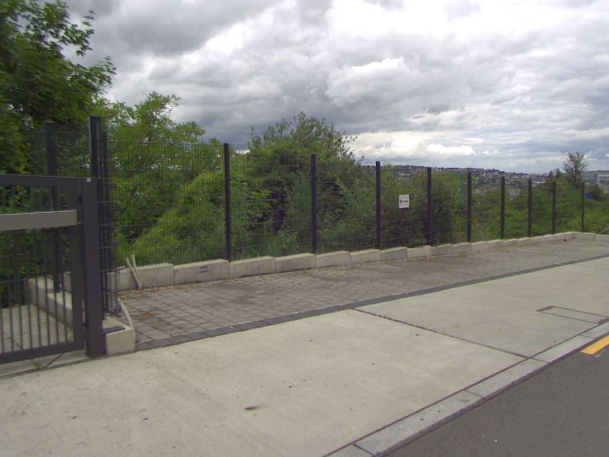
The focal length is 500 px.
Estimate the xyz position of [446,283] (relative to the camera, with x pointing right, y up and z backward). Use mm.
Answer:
(2432, -894, -8404)

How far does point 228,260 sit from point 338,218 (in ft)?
19.1

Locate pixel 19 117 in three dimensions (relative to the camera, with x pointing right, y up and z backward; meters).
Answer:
(-5.24, 1.98, -9.33)

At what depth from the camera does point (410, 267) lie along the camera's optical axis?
1012 cm

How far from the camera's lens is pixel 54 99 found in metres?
9.26

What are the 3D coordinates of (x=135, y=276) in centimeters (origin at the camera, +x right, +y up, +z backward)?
(-250, -68, -755)

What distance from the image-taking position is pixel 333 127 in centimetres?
2250

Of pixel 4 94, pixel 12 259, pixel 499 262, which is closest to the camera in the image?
pixel 12 259

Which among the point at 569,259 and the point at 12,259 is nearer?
the point at 12,259

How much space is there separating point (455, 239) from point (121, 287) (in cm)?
981

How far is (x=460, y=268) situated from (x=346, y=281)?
3.11 m

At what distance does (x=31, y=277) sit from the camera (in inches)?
264

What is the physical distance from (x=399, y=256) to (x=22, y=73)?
8230mm

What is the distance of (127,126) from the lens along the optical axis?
22.8 meters

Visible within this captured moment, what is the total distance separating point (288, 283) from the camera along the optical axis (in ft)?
26.7

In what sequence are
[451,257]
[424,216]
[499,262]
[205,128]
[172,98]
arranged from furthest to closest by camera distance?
[205,128], [172,98], [424,216], [451,257], [499,262]

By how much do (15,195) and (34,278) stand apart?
41.4 inches

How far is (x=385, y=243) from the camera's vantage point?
40.8 ft

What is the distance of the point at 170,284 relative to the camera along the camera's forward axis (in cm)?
786

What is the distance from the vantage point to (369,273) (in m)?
9.20

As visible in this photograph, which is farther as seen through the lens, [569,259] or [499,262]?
[569,259]

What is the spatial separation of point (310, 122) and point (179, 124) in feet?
20.9

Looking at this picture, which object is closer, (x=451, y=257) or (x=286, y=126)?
(x=451, y=257)
